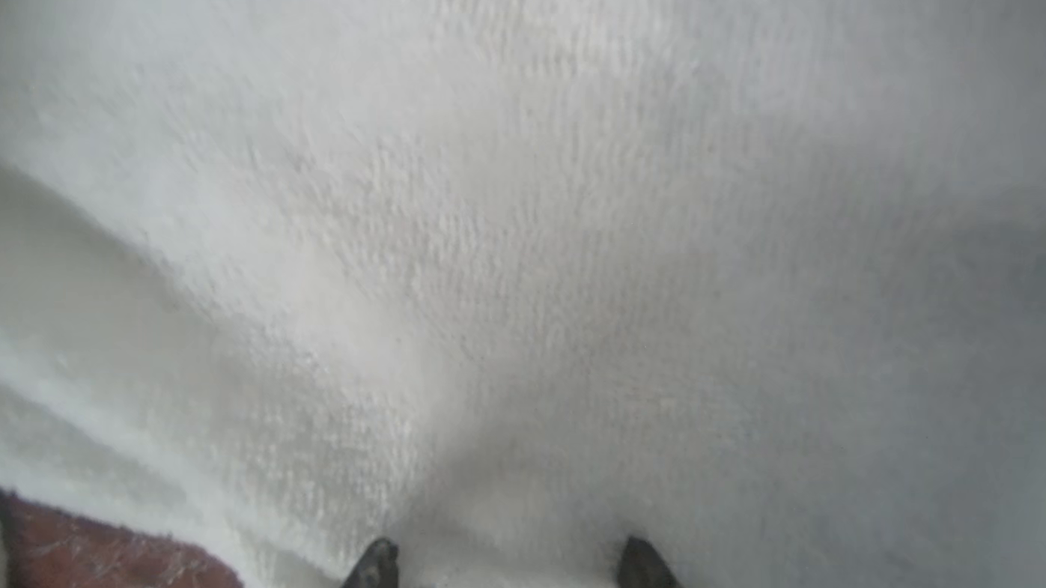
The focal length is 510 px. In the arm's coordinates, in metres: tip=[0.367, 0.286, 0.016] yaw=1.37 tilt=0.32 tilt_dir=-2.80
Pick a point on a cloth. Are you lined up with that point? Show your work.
Cloth: at (503, 194)
Going straight down, the gripper lands at: (500, 552)
Error right in the picture ≈ 0.001 m
Error up in the picture ≈ 0.064 m
Picture right, in the arm's axes = (cos(yaw), sin(yaw)) = (cos(1.37), sin(1.37)) = (0.199, 0.980)
Picture up, in the arm's axes = (-sin(yaw), cos(yaw)) = (-0.980, 0.199)
Move = error right × picture right + error up × picture up = 0.001 × (0.199, 0.980) + 0.064 × (-0.980, 0.199) = (-0.063, 0.014) m
New position = tip + move = (0.367, 0.286) + (-0.063, 0.014) = (0.304, 0.300) m
Length of the move = √((-0.063)² + 0.014²) = 0.065 m
Lined up (within 0.02 m)? 0.065 ≥ 0.02, so no
